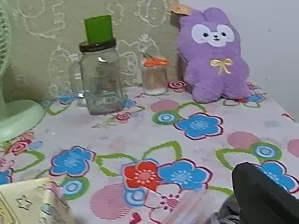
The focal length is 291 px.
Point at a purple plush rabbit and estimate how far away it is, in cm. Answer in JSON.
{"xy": [216, 55], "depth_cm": 54.9}
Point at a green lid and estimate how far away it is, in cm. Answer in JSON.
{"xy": [99, 29], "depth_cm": 46.5}
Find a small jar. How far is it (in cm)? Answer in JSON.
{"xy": [155, 76], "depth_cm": 59.0}
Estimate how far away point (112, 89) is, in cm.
52.3
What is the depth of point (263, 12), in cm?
63.9
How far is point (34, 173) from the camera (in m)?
0.391
